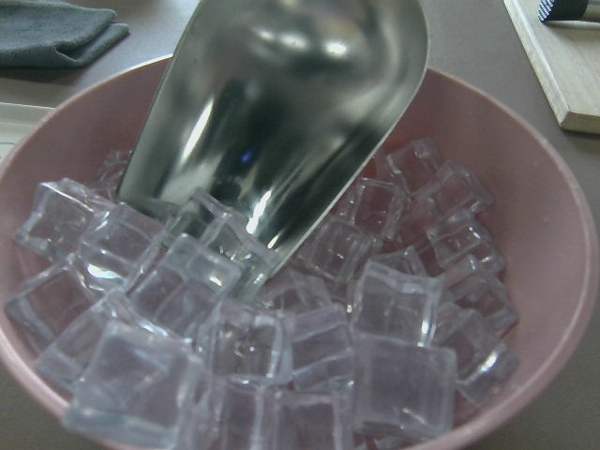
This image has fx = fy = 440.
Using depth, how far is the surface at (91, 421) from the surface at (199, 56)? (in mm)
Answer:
Somewhere around 154 millimetres.
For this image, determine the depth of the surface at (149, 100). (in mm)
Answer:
207 millimetres or so.
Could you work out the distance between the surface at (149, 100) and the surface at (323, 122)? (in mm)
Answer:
Straight line: 88 millimetres.
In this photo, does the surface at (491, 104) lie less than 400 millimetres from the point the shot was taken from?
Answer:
yes
